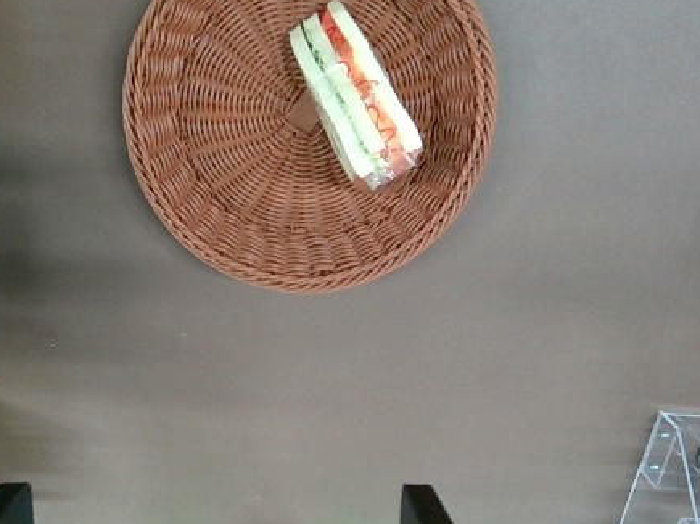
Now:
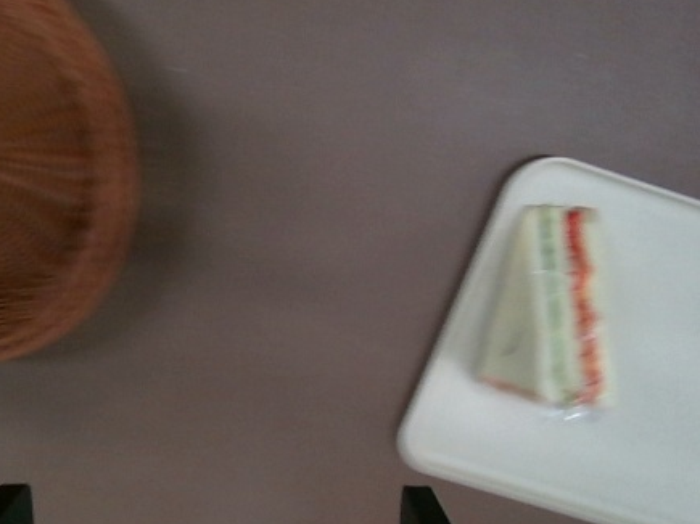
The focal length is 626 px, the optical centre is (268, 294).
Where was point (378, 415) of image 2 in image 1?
[691, 247]
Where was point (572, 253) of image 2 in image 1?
out of view
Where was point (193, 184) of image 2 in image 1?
[514, 83]
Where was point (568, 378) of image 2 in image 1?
out of view
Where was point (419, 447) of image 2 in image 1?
out of view
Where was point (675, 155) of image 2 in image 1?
out of view
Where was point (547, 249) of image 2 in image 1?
out of view
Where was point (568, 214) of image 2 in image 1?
out of view
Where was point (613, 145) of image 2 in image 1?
out of view
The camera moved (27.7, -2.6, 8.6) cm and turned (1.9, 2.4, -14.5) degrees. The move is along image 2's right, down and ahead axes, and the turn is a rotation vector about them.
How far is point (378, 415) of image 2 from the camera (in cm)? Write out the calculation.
In image 1: (691, 247)
Lens distortion: small
With the camera's turn undone = (691, 247) rotated by (-1.9, -2.4, 14.5) degrees = (650, 370)
Disparity in x = 650 − 378 = 272 px
Pixels from centre = 650 − 268 = 382 px
Depth = (focal length × move right − pixels from centre × move ahead) / disparity = (626 × 27.7 − 382 × 8.6) / 272 = (17340.2 − 3285.2) / 272 = 14055 / 272 = 51.7 cm
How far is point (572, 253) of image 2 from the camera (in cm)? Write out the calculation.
In image 1: out of view, so can't triangulate
Estimated depth ≈ 41.3 cm
